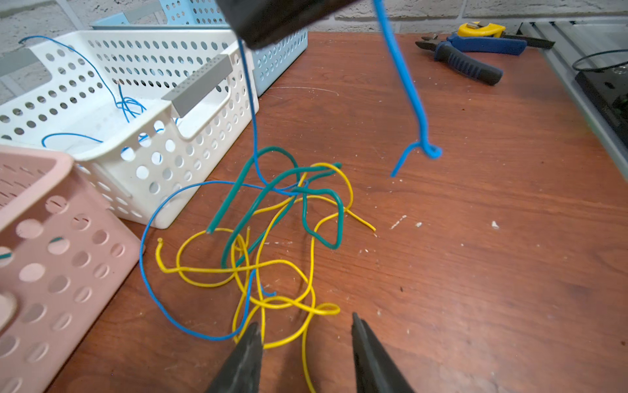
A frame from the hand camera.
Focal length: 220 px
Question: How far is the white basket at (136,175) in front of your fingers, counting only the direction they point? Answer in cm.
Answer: 7.9 cm

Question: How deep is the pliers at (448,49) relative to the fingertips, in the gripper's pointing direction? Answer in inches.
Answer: 12.5 in

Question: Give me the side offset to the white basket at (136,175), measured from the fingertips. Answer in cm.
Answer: 11.8 cm left

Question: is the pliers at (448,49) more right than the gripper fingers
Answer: yes

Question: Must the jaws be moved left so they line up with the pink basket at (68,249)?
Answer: yes

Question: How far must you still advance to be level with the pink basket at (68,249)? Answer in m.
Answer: 0.035 m

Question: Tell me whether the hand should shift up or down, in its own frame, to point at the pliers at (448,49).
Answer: up

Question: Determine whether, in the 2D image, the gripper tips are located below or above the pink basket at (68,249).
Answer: below

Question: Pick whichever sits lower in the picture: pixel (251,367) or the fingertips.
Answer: pixel (251,367)

